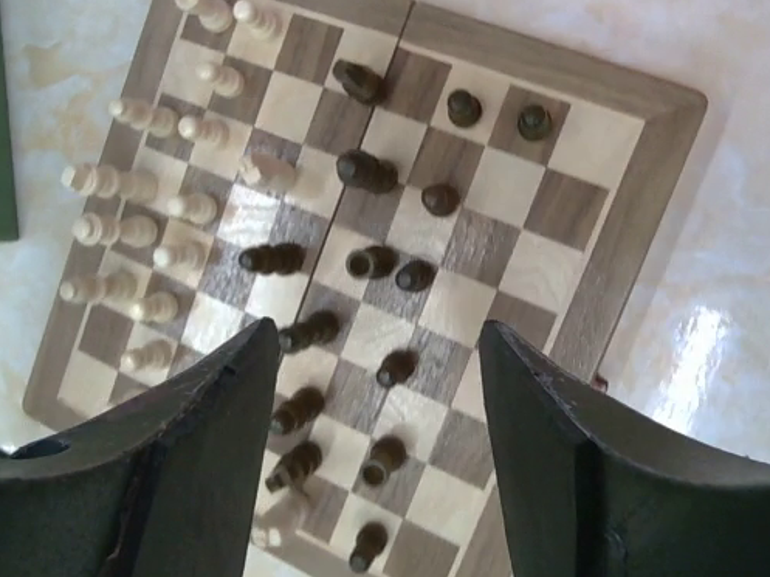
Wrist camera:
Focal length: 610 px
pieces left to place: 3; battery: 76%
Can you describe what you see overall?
I'm looking down at a wooden chessboard with light and dark pieces standing on it, set on a pale, shiny, marbled surface. My two dark gripper fingers reach in from the bottom of the view. A strip of something green shows at the left edge.
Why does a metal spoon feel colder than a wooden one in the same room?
Metal conducts heat away from your hand faster than wood does, so it feels colder even at the same temperature.
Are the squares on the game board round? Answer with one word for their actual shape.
Square
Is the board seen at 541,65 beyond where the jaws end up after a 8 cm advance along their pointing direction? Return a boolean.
True
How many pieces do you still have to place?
I still have 3 pieces left to place.
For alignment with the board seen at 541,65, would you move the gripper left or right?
Right.
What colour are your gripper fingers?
Dark grey or black
